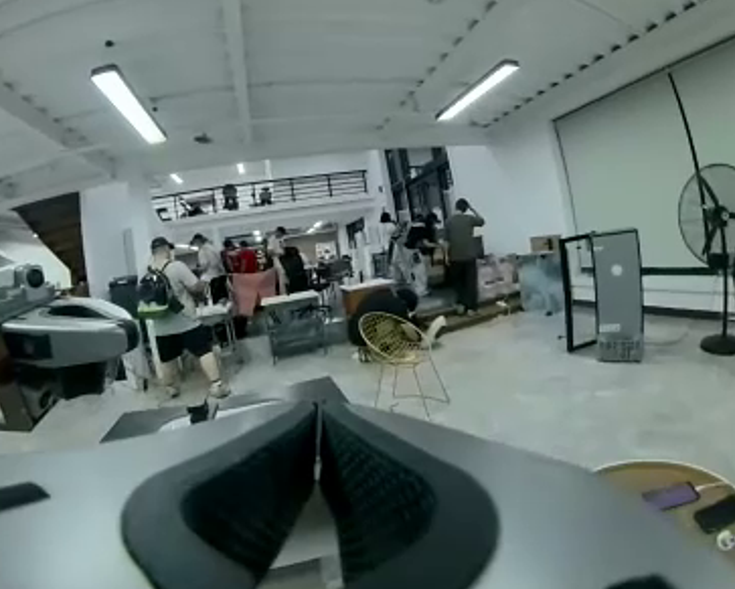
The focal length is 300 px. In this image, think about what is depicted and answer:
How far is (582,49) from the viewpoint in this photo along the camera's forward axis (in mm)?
2289

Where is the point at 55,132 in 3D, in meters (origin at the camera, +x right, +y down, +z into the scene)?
(-2.868, -1.414, 1.713)

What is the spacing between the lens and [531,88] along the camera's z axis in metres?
3.210

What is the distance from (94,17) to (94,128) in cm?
157.2

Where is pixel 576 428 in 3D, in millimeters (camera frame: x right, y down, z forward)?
(1271, 835, 1671)

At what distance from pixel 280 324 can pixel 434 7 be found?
3830mm

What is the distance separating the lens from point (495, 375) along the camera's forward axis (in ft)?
8.600

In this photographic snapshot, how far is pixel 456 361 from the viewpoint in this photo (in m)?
3.079

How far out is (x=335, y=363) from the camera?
3499mm

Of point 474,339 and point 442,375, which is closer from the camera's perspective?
point 442,375

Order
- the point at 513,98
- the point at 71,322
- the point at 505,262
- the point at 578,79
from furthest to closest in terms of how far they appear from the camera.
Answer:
the point at 505,262 > the point at 513,98 > the point at 578,79 > the point at 71,322

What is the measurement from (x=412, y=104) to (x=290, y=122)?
1.498 m

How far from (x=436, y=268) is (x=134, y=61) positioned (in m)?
5.127

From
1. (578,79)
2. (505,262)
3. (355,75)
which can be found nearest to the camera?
(355,75)

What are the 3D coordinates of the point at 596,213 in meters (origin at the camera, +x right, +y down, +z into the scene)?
(3.050, -0.965, 3.520)

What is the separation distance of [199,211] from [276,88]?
9.738 feet

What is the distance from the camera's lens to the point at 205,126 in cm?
277.5

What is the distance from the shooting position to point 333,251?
215.91 inches

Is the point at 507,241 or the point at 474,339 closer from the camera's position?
the point at 474,339

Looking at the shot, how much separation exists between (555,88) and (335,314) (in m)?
4.518

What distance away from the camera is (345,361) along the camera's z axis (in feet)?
11.618

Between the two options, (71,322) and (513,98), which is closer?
(71,322)

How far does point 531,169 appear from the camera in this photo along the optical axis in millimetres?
4076
